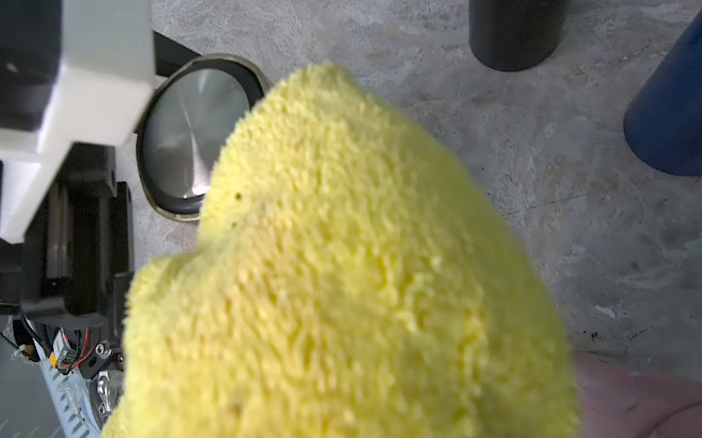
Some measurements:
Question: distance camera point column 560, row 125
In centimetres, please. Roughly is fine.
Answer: 35

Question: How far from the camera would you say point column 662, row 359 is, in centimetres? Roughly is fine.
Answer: 31

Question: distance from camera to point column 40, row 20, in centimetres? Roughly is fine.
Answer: 7

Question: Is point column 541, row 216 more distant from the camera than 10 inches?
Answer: yes

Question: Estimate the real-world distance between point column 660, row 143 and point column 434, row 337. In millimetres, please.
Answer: 306

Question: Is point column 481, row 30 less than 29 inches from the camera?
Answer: yes

